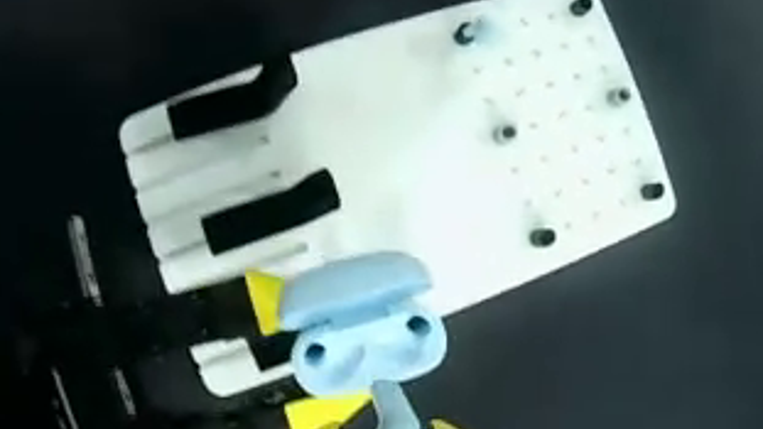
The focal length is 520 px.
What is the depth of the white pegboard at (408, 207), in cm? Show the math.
Actual span: about 15.8 cm
Opposite edges: (352, 37), (443, 311)
Apparent span = sqrt((443 - 352)^2 + (311 - 37)^2) = 289 px
Depth = focal length * actual span / apparent span = 520 * 15.8 / 289 = 28.4 cm
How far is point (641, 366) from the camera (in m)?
0.301
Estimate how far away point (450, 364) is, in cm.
28.3
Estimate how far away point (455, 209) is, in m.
0.277
